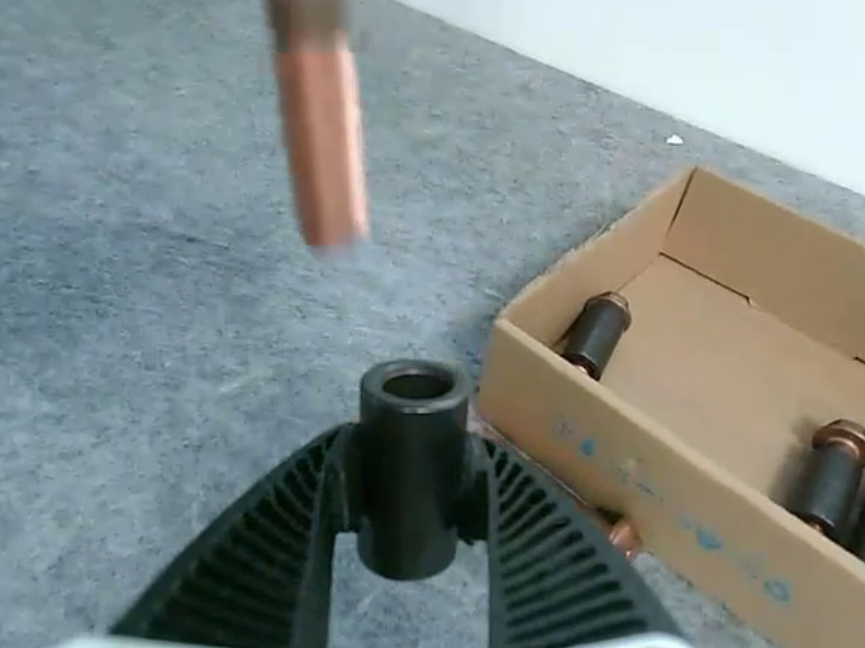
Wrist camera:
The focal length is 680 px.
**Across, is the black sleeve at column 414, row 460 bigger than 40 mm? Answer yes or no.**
no

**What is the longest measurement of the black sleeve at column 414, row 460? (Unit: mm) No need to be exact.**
around 38 mm

